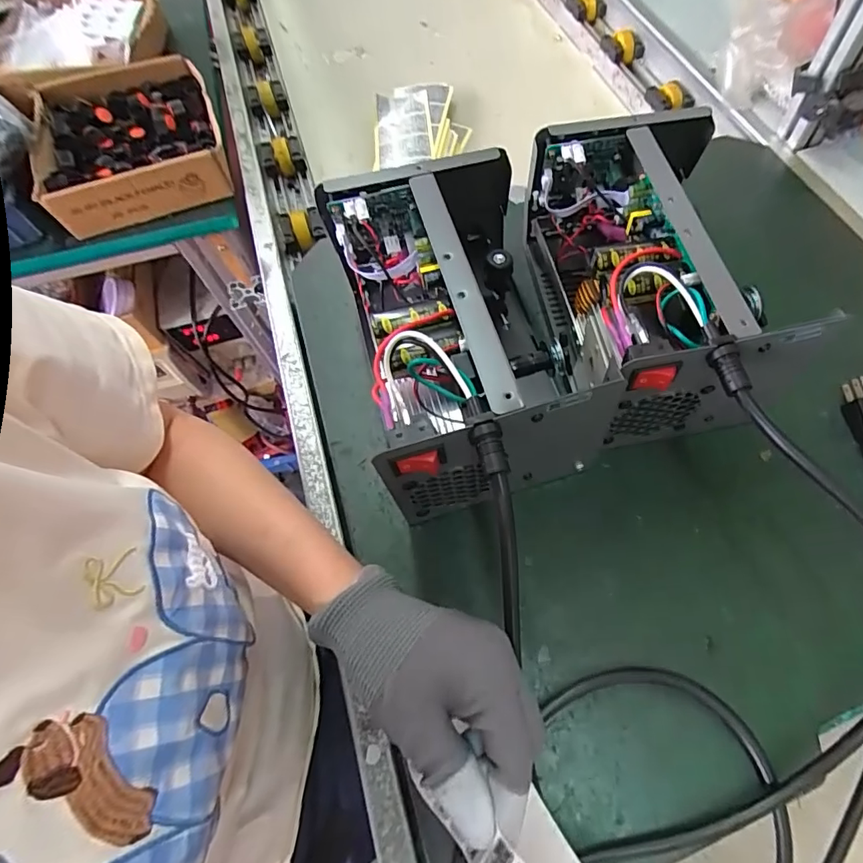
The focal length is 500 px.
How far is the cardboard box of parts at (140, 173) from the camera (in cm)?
59.1
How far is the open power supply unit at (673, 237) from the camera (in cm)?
41.7
